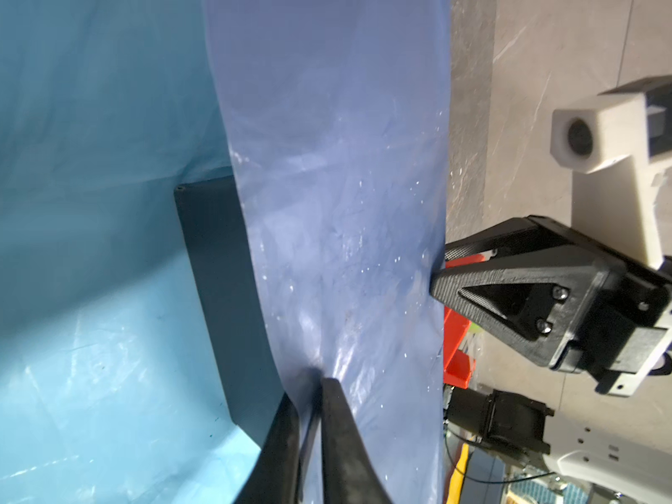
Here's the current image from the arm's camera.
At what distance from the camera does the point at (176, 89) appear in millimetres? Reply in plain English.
It's 106 millimetres away.
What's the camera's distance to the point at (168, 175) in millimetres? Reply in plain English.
About 109 millimetres from the camera.
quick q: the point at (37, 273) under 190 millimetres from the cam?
yes
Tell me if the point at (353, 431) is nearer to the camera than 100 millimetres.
yes
